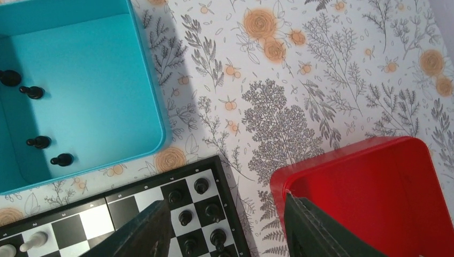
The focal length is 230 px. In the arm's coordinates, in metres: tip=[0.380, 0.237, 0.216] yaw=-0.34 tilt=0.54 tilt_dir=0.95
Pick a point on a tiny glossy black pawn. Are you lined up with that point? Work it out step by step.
Tiny glossy black pawn: at (63, 160)
Spot straight below the gripper: (210, 170)
Error right in the image ≈ -0.173 m
Error up in the image ≈ 0.014 m
Image right, in the arm's axes = (cos(yaw), sin(yaw)) = (cos(-0.34), sin(-0.34)) = (0.943, -0.333)
Image up, in the arm's axes = (-sin(yaw), cos(yaw)) = (0.333, 0.943)
Move = error right * image right + error up * image up = -0.173 * (0.943, -0.333) + 0.014 * (0.333, 0.943) = (-0.158, 0.071) m
Target = tip + move = (0.380, 0.237) + (-0.158, 0.071) = (0.222, 0.308) m
Distance to move = sqrt((-0.158)^2 + 0.071^2) = 0.173 m
Lined up (within 0.02 m)? 0.173 >= 0.02, so no
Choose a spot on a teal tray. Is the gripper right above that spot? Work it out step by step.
Teal tray: at (73, 41)
Spot straight below the gripper: (210, 170)
Error right in the image ≈ -0.170 m
Error up in the image ≈ 0.162 m
Image right, in the arm's axes = (cos(yaw), sin(yaw)) = (cos(-0.34), sin(-0.34)) = (0.943, -0.333)
Image up, in the arm's axes = (-sin(yaw), cos(yaw)) = (0.333, 0.943)
Move = error right * image right + error up * image up = -0.170 * (0.943, -0.333) + 0.162 * (0.333, 0.943) = (-0.106, 0.209) m
Target = tip + move = (0.380, 0.237) + (-0.106, 0.209) = (0.274, 0.446) m
Distance to move = sqrt((-0.106)^2 + 0.209^2) = 0.234 m
Lined up (within 0.02 m)? 0.234 >= 0.02, so no
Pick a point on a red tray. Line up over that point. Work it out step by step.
Red tray: at (369, 181)
Spot straight below the gripper: (210, 170)
Error right in the image ≈ 0.221 m
Error up in the image ≈ -0.023 m
Image right, in the arm's axes = (cos(yaw), sin(yaw)) = (cos(-0.34), sin(-0.34)) = (0.943, -0.333)
Image up, in the arm's axes = (-sin(yaw), cos(yaw)) = (0.333, 0.943)
Move = error right * image right + error up * image up = 0.221 * (0.943, -0.333) + (-0.023) * (0.333, 0.943) = (0.201, -0.095) m
Target = tip + move = (0.380, 0.237) + (0.201, -0.095) = (0.581, 0.142) m
Distance to move = sqrt(0.201^2 + (-0.095)^2) = 0.222 m
Lined up to begin with (within 0.02 m)? 0.222 >= 0.02, so no
